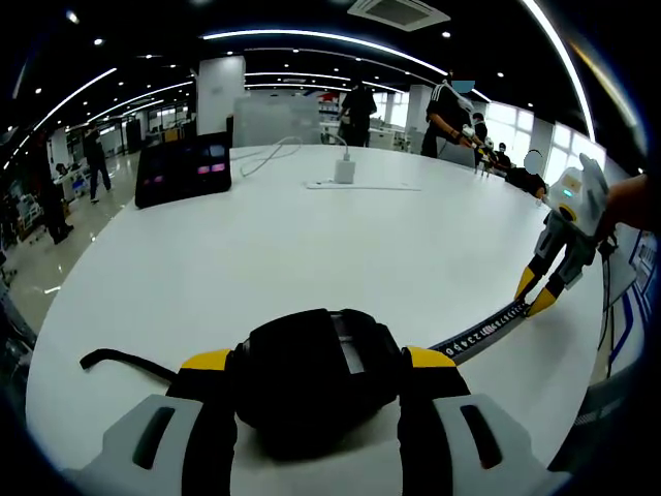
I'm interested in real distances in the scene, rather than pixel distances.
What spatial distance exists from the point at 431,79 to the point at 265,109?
5.44 meters

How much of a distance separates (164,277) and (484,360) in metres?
0.36

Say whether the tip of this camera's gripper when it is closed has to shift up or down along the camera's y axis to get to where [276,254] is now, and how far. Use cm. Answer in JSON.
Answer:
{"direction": "up", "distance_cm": 5.5}

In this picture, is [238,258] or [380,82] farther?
[380,82]

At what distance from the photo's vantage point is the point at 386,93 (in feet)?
16.31

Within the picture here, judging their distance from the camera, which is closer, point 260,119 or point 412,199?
point 412,199

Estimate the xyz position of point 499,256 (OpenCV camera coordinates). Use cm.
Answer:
(31.6, 0.9, 30.2)

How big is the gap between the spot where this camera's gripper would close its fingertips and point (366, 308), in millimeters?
98

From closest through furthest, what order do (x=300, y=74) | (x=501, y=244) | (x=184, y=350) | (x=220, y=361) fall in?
(x=220, y=361), (x=184, y=350), (x=501, y=244), (x=300, y=74)

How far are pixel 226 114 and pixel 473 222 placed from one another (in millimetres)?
4641

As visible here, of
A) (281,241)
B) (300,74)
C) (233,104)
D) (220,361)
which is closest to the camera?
(220,361)

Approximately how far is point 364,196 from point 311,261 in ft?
0.80

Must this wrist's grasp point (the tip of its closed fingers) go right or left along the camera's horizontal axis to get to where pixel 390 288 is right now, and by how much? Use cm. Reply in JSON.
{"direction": "right", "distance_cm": 7.0}

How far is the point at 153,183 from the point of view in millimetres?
349

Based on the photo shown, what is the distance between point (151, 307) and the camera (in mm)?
171

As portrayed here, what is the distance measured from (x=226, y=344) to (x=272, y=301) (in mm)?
63

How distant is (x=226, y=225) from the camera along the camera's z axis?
310 mm

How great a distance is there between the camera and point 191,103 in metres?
3.18

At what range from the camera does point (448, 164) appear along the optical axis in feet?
3.50

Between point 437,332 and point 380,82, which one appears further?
point 380,82

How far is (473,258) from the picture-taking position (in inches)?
11.39

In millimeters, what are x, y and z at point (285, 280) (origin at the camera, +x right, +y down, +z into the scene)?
(-41, 31, 229)

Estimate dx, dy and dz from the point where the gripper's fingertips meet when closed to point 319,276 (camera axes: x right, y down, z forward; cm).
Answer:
(-0.9, -3.1, 12.3)

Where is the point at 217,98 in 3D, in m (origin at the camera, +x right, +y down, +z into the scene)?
(-2.111, -3.021, 3.148)

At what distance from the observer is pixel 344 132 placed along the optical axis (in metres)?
2.51

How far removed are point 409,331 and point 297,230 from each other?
201 millimetres

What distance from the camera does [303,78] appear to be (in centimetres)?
462.1
